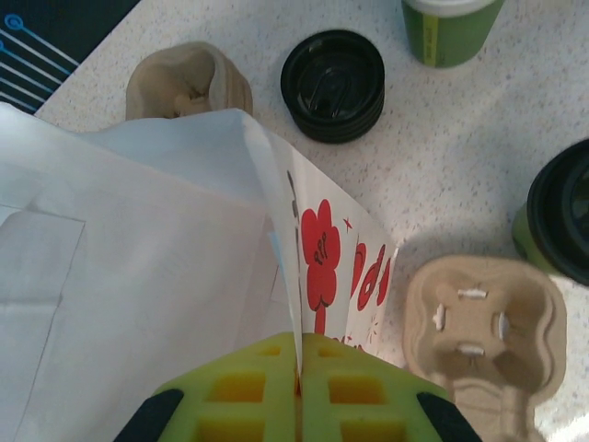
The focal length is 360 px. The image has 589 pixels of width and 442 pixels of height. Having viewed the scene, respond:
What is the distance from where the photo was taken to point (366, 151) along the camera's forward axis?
34.7 centimetres

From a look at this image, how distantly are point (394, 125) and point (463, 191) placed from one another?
89mm

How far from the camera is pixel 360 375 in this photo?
0.069m

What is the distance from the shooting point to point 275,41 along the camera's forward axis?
0.401 meters

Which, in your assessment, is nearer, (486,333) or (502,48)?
(486,333)

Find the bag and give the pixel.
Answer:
[139,277]

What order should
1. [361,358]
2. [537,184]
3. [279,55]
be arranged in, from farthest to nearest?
1. [279,55]
2. [537,184]
3. [361,358]

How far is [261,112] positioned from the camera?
1.281 ft

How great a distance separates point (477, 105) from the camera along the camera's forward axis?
321 mm

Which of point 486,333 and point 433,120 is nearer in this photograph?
point 486,333

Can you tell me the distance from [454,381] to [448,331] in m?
0.048

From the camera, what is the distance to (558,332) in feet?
0.786

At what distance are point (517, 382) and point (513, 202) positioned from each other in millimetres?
141

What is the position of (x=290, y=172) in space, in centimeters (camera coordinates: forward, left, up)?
(9.7, 0.1, 1.3)

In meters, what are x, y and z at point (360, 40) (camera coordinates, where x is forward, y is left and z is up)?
(0.305, -0.056, 0.155)

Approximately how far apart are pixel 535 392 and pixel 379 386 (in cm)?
24.2

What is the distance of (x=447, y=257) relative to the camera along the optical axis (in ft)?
0.882

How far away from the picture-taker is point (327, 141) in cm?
33.3
